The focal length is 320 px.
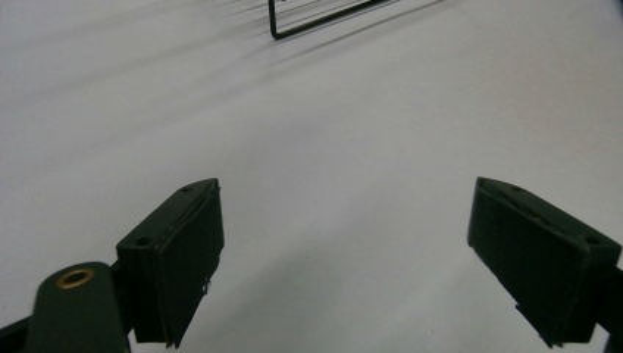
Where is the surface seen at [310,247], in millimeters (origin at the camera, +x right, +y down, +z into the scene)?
(-1, 33, 147)

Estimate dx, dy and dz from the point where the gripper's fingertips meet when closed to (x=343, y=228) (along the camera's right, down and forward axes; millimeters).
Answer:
(5, 18, 40)

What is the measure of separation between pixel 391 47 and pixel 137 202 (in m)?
0.204

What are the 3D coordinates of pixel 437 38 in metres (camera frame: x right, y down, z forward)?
(0.100, -0.110, 0.254)

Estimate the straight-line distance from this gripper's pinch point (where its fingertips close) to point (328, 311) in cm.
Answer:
5.1

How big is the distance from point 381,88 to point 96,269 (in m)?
0.193

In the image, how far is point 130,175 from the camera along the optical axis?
166mm

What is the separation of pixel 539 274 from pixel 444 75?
18.6 cm

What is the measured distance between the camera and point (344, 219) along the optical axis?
0.514ft

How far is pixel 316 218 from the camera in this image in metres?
0.156

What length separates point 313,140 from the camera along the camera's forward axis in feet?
0.610

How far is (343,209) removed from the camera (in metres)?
0.160

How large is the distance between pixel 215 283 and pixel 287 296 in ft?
0.103

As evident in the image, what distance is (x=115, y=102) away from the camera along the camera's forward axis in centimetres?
19.8

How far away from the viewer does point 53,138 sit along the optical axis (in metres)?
0.179

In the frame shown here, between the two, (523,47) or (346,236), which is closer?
(346,236)

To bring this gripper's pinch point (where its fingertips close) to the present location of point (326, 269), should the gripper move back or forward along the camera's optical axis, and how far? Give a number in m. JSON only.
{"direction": "forward", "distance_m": 0.028}

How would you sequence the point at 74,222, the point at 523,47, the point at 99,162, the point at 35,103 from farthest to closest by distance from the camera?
the point at 523,47
the point at 35,103
the point at 99,162
the point at 74,222

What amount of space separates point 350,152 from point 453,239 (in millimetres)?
70

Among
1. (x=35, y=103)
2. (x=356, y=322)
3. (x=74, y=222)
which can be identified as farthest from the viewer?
(x=35, y=103)

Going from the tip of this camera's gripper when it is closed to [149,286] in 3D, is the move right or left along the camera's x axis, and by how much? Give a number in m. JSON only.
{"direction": "left", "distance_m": 0.042}

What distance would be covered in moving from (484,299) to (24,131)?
0.837 feet

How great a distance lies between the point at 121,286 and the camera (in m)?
0.064

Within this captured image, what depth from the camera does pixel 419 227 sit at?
15.6cm

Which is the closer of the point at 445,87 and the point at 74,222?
the point at 74,222

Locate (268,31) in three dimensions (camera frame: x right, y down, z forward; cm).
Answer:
(-3.5, -11.4, 25.1)

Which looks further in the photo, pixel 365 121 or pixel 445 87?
pixel 445 87
